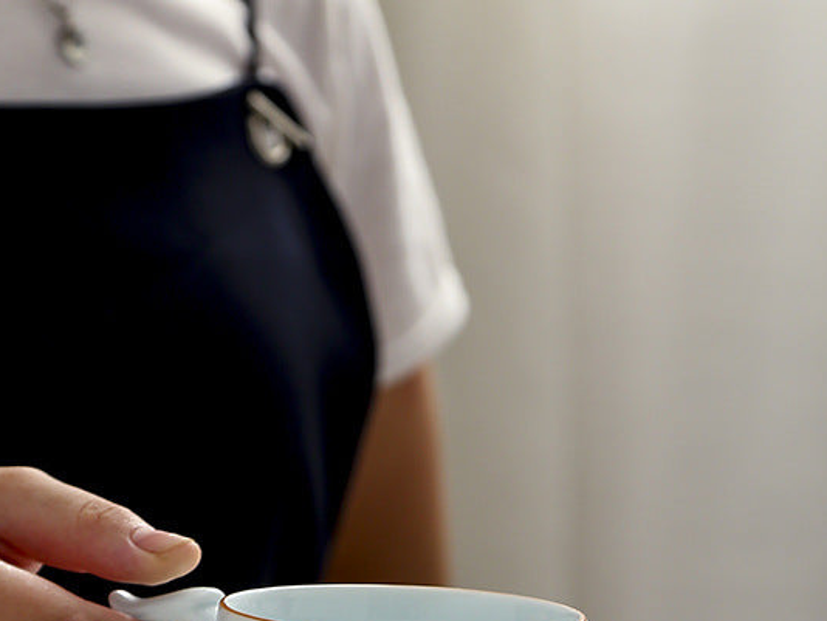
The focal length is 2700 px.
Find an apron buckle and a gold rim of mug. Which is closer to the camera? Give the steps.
Apron buckle: at (273, 130), depth: about 117.1 cm
Gold rim of mug: at (408, 589), depth: about 69.2 cm
Comparison: 69.2 < 117.1
Answer: gold rim of mug
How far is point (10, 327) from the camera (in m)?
1.07
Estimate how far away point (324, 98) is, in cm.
124.6
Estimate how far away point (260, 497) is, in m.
1.16
